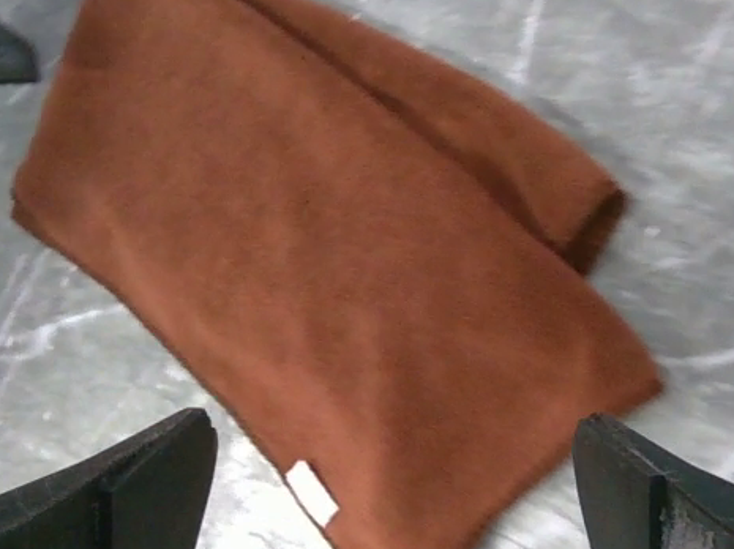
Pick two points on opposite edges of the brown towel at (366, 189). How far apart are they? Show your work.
True span ≈ 17.4 cm
Edge pixels: (181, 359), (482, 84)
Span in the image = √((482 - 181)² + (359 - 84)²) = 408 px
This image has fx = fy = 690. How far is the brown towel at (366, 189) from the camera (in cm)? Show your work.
Depth = focal length · true span / span in the image = 690 · 17.4 / 408 = 29.4 cm
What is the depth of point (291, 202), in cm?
27.8
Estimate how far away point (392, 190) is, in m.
0.260
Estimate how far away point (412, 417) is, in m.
0.242
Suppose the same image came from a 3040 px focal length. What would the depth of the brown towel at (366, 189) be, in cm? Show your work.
Depth = focal length · true span / span in the image = 3040 · 17.4 / 408 = 129.6 cm
